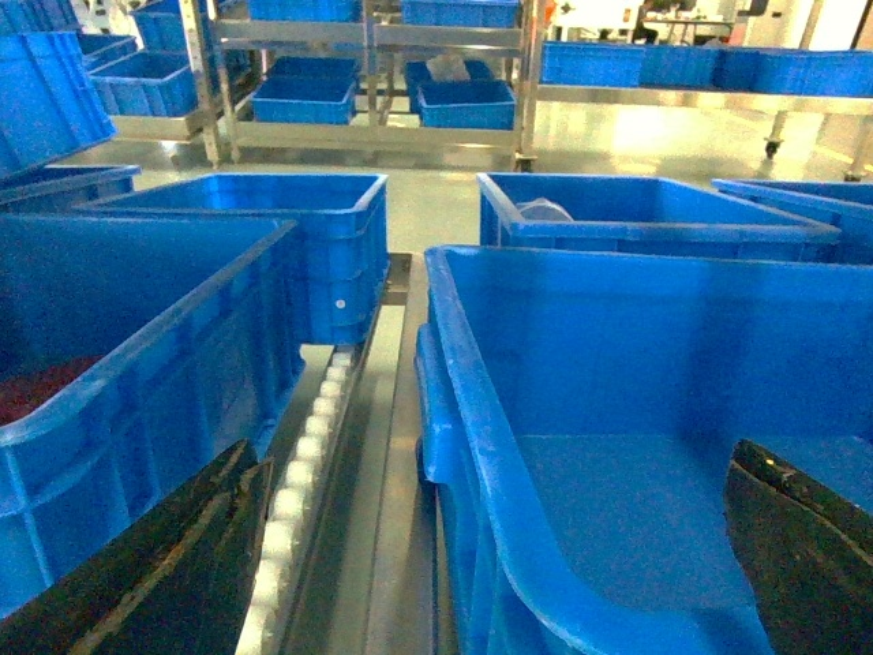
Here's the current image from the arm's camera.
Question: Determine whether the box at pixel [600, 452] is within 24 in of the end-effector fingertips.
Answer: Yes.

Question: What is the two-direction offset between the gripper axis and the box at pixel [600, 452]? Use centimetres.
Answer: Right by 11.8 cm; down by 24.1 cm.

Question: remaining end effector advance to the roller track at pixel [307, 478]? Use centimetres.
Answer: 26.4 cm.

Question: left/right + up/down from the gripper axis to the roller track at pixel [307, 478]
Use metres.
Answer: Left by 0.125 m; down by 0.264 m.

